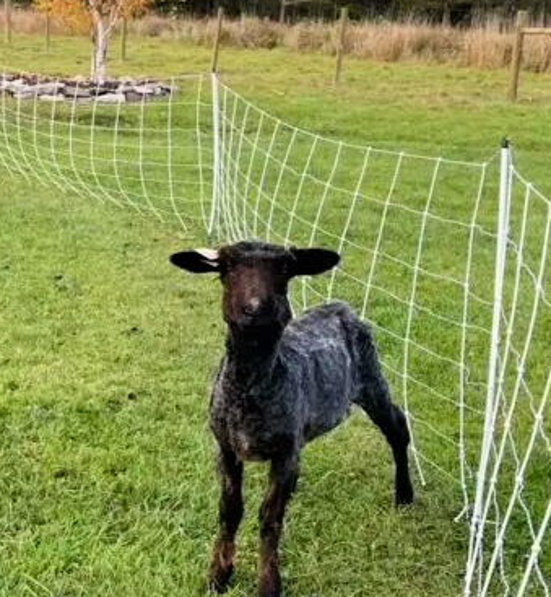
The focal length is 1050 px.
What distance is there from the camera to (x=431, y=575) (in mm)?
3706

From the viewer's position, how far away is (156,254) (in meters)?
7.85

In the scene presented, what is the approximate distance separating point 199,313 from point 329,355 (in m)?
2.84

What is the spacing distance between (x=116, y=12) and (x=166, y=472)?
1682 centimetres

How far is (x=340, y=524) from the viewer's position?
4.02 meters

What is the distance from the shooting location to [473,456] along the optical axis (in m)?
4.83

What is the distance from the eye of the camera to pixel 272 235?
8.04m

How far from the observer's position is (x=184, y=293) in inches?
274

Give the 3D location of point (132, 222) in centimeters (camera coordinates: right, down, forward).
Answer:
(-120, -63, 891)

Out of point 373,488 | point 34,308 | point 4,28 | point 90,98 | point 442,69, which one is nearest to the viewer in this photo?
point 373,488

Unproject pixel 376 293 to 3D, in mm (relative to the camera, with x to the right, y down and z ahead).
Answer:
(671, -23, 7186)

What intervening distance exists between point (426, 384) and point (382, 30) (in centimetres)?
2335

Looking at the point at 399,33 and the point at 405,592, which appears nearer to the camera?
the point at 405,592

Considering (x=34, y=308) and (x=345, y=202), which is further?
(x=345, y=202)

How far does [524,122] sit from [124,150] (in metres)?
7.03

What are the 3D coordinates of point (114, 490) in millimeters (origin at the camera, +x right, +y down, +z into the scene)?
(-635, 756, 4081)

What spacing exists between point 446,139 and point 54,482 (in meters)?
11.9

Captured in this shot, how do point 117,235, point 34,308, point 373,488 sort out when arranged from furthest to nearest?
point 117,235
point 34,308
point 373,488

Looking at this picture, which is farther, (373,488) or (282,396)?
(373,488)

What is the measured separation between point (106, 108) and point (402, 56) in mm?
11360

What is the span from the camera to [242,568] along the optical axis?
365 centimetres

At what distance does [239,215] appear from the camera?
339 inches

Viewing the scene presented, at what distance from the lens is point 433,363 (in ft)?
19.6
